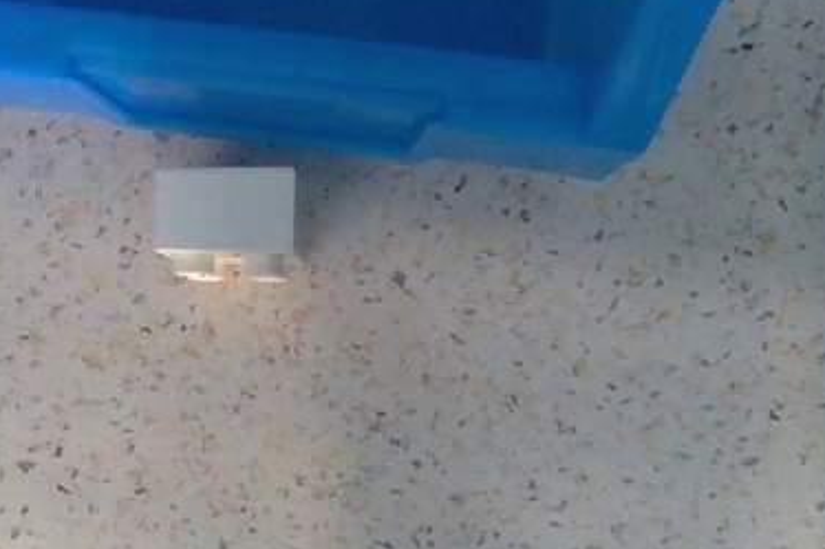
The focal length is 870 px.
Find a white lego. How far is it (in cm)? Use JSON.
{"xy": [221, 217], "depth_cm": 19.3}
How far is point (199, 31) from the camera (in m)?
0.168
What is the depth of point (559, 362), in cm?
21.8
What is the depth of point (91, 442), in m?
0.229
